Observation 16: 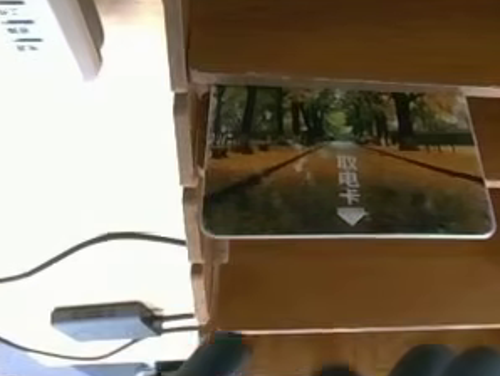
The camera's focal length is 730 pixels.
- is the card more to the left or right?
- right
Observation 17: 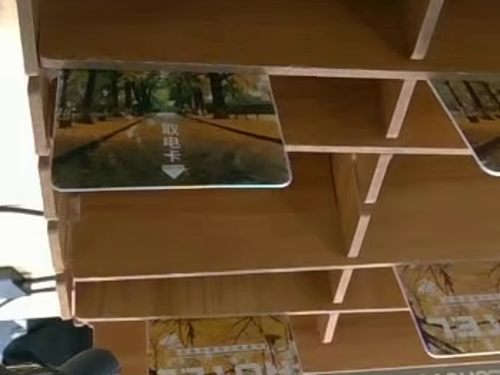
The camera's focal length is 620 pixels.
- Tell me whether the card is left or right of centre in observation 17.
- left
